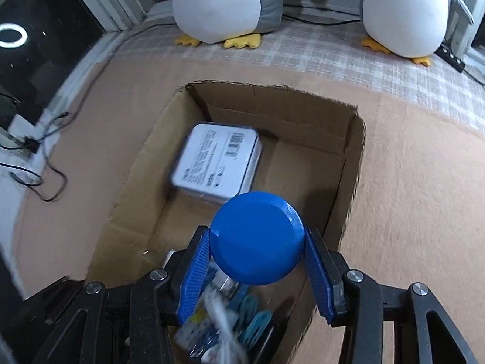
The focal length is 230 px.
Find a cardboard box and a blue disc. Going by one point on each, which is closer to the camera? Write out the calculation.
Cardboard box: pixel (311, 137), depth ≈ 20.0 cm
Blue disc: pixel (255, 233), depth ≈ 11.1 cm
Compare the depths: 11.1 < 20.0
Closer to the camera: blue disc
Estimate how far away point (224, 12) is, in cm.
25.2
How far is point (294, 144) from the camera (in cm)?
21.4
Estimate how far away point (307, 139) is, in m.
0.204
